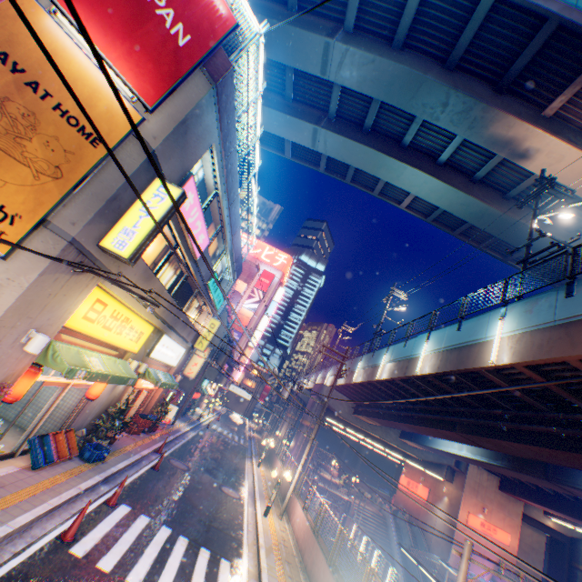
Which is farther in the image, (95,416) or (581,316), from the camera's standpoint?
(95,416)

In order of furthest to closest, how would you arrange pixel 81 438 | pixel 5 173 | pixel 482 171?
pixel 482 171 → pixel 81 438 → pixel 5 173

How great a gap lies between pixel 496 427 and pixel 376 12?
22.0 m

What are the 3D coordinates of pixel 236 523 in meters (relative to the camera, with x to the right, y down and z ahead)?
(-2.35, 10.07, 12.62)

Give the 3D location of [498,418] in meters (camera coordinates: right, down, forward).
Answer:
(9.61, 5.91, 13.45)

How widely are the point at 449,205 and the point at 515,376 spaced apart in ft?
49.6

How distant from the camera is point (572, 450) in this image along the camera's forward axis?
32.9 feet

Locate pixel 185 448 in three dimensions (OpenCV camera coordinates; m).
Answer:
(-7.07, 10.62, 19.58)

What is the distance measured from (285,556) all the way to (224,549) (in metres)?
2.81

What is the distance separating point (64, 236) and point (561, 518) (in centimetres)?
4512

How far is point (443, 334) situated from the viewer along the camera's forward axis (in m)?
14.6

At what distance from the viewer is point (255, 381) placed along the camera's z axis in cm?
7650

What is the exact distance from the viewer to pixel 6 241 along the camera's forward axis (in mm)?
3328

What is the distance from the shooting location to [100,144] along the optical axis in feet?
21.5

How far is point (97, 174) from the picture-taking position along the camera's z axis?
6734 mm

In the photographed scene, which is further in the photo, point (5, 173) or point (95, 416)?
point (95, 416)

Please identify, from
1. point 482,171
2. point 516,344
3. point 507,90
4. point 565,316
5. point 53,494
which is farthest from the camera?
point 482,171

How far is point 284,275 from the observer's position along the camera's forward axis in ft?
201

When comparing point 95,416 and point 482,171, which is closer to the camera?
point 95,416

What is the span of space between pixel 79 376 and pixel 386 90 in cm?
2047

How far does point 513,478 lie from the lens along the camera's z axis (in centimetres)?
2864

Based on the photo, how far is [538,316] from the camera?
9.55 meters

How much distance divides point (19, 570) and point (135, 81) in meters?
10.7
